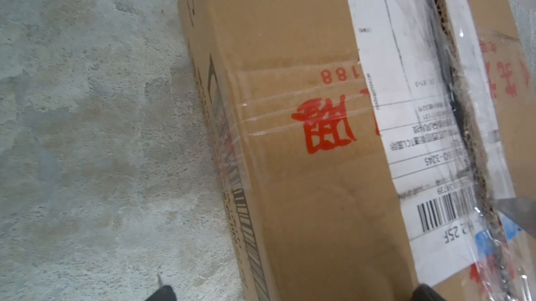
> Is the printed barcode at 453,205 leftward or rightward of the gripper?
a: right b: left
a
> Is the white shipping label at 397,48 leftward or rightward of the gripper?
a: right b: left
a
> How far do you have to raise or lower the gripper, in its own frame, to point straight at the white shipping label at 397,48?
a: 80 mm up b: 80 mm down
a
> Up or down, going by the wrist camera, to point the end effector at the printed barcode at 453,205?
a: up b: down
a
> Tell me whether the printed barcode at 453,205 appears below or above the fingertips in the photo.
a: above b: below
a
